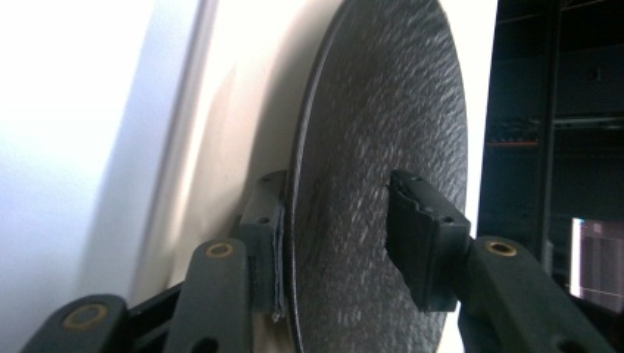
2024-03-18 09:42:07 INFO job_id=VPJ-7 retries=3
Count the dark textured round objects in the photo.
There is one dark textured round object.

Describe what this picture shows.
A black gripper has its two fingers on either side of a thin, dark, textured disc-like object, with a pale surface behind it and a dark area at the right.

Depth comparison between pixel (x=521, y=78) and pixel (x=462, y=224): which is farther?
pixel (x=521, y=78)

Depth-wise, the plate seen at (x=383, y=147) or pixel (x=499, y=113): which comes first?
the plate seen at (x=383, y=147)

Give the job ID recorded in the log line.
The job ID is VPJ-7.

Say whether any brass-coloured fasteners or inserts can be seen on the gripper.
Yes, brass-coloured round pieces can be seen on the gripper.

